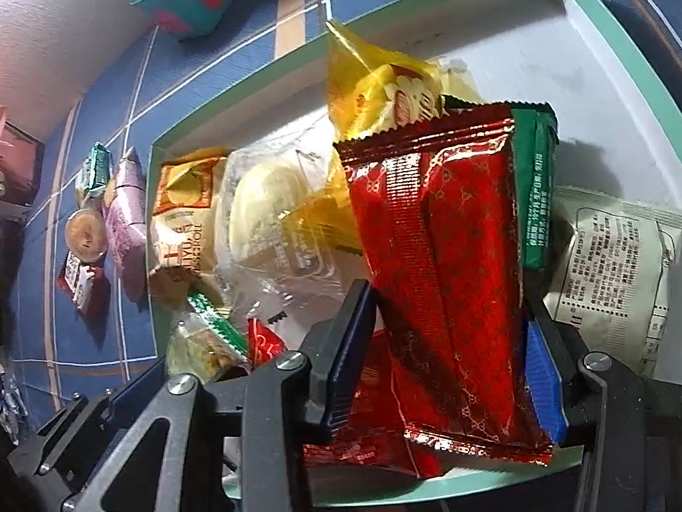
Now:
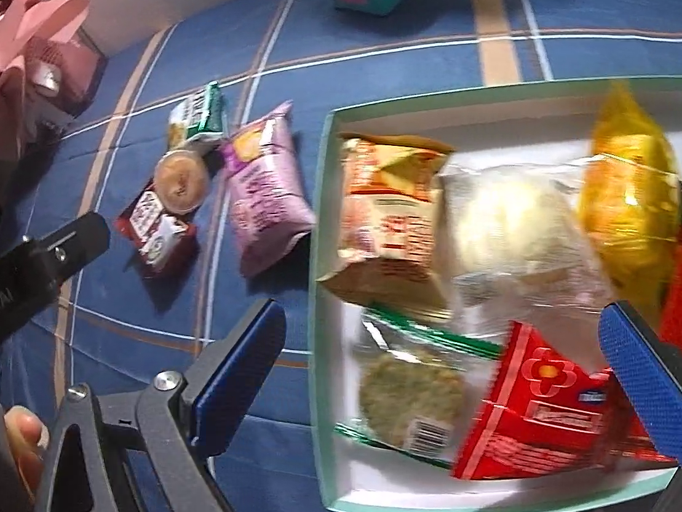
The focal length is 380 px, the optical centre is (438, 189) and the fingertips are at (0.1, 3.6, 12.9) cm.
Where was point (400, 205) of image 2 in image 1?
[180, 217]
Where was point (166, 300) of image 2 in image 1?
[100, 336]
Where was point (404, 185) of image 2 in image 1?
[187, 197]
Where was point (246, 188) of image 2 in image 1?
[111, 228]
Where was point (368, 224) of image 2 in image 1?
[158, 240]
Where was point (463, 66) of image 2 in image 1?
[260, 57]
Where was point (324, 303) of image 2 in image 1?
[163, 312]
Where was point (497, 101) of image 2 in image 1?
[269, 83]
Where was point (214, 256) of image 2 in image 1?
[117, 290]
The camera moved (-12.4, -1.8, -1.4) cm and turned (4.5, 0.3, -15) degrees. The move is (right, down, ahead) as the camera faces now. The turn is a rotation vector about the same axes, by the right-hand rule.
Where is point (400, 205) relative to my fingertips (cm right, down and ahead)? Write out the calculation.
In image 1: (180, 217)
Lens distortion: too large to triangulate
Depth: about 18.6 cm
Right of the camera = (x - centre x) * depth / focal length = (400 - 438) * 18.6 / 380 = -1.9 cm
Down from the camera = (y - centre y) * depth / focal length = (205 - 189) * 18.6 / 380 = 0.8 cm
Offset = (right, down, depth) - fingertips = (-1.9, 0.8, 18.6) - (0.1, 3.6, 12.9) = (-2.0, -2.8, 5.7) cm
Between the fingers? no
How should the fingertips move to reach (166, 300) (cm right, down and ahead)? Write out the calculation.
In image 1: (100, 336)
Lens distortion: too large to triangulate
Depth: about 22.0 cm
Right of the camera: about -20.3 cm
Down from the camera: about 8.3 cm
Offset = (right, down, depth) - fingertips = (-20.3, 8.3, 22.0) - (0.1, 3.6, 12.9) = (-20.4, 4.7, 9.1) cm
Between the fingers? no
